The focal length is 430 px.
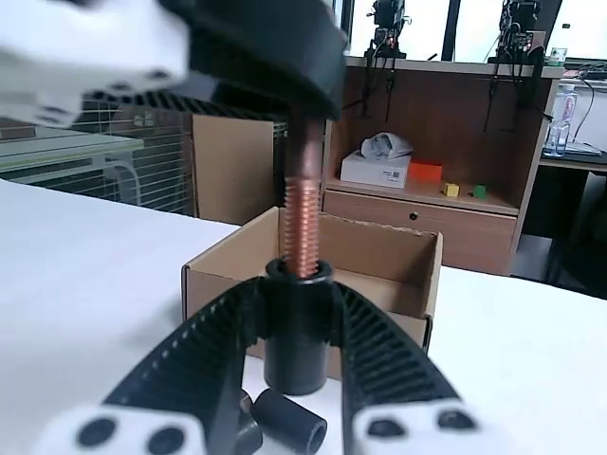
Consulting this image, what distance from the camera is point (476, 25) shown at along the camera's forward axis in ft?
5.349

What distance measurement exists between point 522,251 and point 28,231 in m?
1.894

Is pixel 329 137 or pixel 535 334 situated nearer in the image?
pixel 535 334

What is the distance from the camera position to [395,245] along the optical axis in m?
0.369

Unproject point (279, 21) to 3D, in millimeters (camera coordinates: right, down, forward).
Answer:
(-6, -37, 76)

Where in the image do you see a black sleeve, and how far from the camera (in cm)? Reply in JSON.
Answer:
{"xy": [299, 332], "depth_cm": 12.0}

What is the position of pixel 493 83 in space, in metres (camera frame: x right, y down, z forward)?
(0.445, -0.353, 1.054)

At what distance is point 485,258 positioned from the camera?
1129mm

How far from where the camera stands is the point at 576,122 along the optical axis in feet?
5.693

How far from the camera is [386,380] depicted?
88mm

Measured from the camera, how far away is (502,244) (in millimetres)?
1101

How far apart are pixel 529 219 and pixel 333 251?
1632mm

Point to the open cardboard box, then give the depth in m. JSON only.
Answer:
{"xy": [398, 250], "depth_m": 0.369}

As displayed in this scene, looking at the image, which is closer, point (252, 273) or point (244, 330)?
point (244, 330)

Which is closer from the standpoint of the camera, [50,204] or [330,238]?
[330,238]

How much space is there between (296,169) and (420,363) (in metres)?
0.057

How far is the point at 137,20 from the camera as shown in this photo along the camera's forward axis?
0.200 ft

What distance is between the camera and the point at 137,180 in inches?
45.79

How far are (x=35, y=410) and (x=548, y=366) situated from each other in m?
0.308
